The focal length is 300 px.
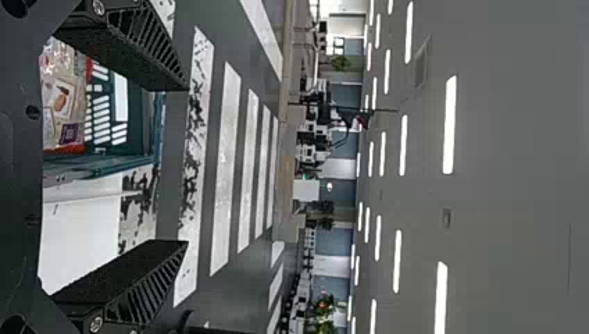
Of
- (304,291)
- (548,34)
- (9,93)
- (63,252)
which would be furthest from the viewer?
(304,291)

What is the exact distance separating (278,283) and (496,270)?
600.6cm

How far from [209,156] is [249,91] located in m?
1.555

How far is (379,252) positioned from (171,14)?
25.090 ft

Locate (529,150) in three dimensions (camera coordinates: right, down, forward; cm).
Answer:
(184.8, -11.4, 234.3)

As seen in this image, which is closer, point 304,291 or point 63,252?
point 63,252

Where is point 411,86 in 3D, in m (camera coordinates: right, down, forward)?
(2.335, -1.566, 5.982)

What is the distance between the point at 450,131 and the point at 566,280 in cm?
233.0

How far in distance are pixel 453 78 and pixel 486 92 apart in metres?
0.933

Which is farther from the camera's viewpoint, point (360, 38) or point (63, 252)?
point (360, 38)

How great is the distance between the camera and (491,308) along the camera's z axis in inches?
106.97

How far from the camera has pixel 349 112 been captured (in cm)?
638.4

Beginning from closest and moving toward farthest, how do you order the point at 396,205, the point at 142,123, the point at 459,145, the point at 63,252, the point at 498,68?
the point at 142,123
the point at 63,252
the point at 498,68
the point at 459,145
the point at 396,205

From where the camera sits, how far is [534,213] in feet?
7.371

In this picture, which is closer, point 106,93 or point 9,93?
point 9,93

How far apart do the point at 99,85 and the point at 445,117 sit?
4501mm

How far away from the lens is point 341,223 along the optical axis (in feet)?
51.187

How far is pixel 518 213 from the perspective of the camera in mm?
2428

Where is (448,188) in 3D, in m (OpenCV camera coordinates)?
(1.990, 0.299, 3.894)

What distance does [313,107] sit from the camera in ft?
30.067

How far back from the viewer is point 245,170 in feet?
13.613

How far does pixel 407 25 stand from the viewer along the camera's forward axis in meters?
6.654

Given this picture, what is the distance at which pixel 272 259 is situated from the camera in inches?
268.32
